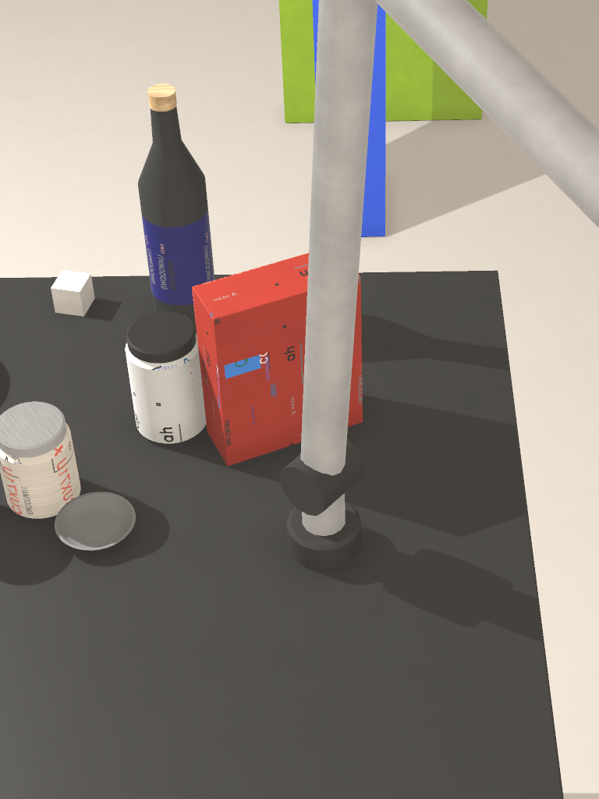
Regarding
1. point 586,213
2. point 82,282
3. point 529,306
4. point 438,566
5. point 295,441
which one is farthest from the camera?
point 529,306

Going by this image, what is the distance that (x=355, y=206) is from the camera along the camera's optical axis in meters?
1.19

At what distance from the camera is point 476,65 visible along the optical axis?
0.97 metres

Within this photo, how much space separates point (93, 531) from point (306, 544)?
0.743ft

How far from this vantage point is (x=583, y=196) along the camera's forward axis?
93.0cm

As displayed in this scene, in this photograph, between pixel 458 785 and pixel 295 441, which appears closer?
pixel 458 785

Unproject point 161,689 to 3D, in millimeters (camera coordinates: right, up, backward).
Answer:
(-127, -267, -1373)

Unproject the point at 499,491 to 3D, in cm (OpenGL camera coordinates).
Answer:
(20.8, -9.6, -154.8)

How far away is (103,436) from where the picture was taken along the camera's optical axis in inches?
64.38

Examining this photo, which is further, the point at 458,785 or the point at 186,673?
the point at 186,673

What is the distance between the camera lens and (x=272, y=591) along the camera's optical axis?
145.8 cm

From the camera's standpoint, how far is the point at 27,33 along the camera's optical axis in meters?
4.22

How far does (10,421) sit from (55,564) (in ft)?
0.49

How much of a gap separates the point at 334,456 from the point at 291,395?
18.9cm

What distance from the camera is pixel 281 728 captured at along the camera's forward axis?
1335mm

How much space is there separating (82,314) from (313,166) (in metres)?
0.68

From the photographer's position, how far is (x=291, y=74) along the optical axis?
12.152 ft
